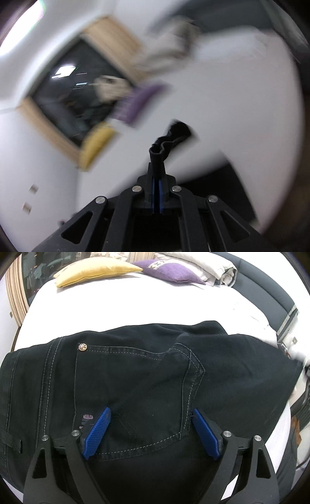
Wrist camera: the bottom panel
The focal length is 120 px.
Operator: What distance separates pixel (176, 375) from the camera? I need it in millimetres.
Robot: 123 millimetres.
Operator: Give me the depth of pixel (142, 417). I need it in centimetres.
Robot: 11 centimetres.
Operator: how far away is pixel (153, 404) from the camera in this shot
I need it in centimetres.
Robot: 11 centimetres.
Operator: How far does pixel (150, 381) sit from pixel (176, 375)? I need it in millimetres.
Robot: 27 millimetres.
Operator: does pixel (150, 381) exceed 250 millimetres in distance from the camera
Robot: No.
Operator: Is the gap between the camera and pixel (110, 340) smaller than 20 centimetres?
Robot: Yes.
